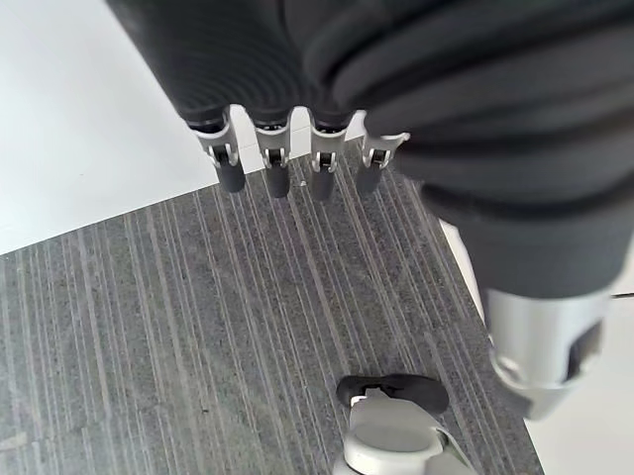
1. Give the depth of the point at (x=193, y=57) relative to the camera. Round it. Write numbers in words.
Three inches
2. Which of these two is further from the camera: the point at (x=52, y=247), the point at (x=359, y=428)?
The point at (x=52, y=247)
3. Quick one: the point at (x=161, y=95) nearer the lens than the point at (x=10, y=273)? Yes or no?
Yes
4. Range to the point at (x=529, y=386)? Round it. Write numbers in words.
Five inches
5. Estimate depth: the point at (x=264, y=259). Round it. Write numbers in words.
Twenty-five inches
